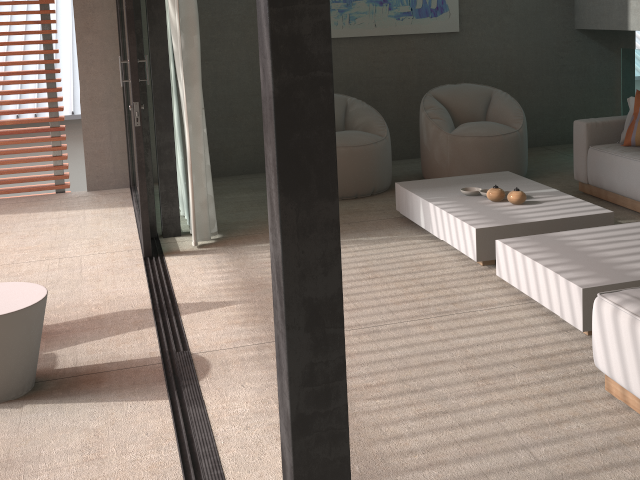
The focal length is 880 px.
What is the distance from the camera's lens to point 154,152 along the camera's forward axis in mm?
8004

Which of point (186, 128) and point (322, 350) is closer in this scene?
point (322, 350)

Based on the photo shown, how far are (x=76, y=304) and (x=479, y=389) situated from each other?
2.40 m

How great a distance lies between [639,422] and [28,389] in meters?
2.45

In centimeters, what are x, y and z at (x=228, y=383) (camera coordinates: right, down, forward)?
(-38, 58, 378)

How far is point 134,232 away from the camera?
644 centimetres

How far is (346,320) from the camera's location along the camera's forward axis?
14.4 ft

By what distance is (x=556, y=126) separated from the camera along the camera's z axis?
891cm

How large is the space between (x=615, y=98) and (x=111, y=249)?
18.4 feet

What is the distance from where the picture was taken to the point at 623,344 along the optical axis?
10.5 feet

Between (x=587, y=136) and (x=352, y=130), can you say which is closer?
(x=587, y=136)

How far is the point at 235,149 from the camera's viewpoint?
26.8 ft

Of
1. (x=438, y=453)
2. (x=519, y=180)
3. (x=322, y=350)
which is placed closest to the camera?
(x=322, y=350)

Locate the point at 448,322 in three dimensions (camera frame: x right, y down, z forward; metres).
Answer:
(0.62, 0.39, 4.29)

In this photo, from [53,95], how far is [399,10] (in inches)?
128

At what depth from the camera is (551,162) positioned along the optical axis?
8078 millimetres

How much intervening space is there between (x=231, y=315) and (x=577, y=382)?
179 cm

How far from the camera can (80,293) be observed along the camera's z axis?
5125 millimetres

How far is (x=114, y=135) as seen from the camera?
7886mm

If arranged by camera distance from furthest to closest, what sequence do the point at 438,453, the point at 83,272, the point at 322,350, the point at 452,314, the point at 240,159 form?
1. the point at 240,159
2. the point at 83,272
3. the point at 452,314
4. the point at 438,453
5. the point at 322,350

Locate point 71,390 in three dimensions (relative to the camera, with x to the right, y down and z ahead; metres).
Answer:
(-1.03, 0.61, 3.87)

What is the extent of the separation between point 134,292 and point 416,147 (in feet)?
13.8

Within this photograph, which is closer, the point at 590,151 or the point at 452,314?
the point at 452,314
